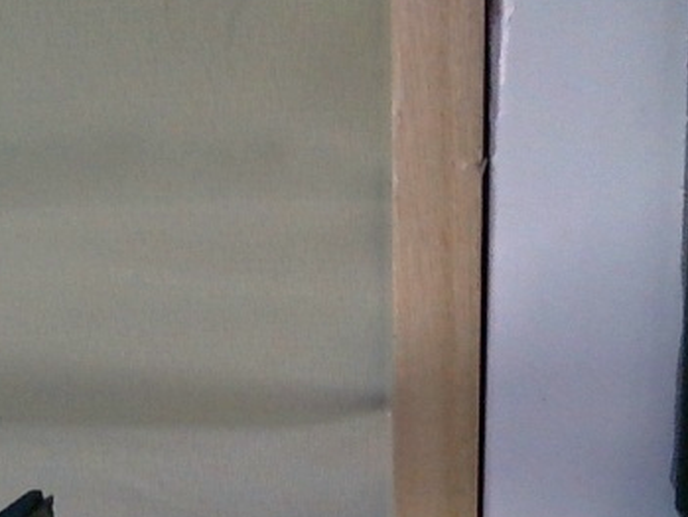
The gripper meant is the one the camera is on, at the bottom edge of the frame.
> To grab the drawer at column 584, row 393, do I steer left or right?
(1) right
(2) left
1
